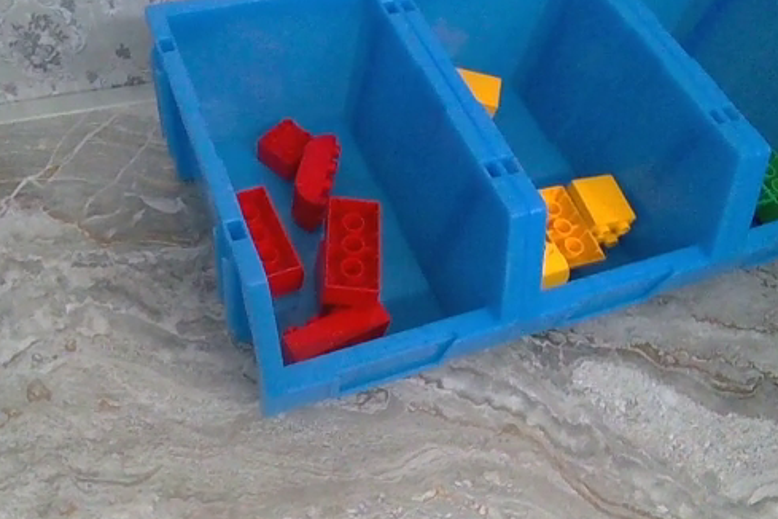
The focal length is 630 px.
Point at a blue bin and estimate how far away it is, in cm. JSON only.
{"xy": [325, 54], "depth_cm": 42.3}
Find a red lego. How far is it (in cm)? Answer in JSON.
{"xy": [282, 265], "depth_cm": 37.9}
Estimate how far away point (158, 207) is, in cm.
44.0
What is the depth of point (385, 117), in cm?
42.1
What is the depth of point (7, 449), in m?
0.355
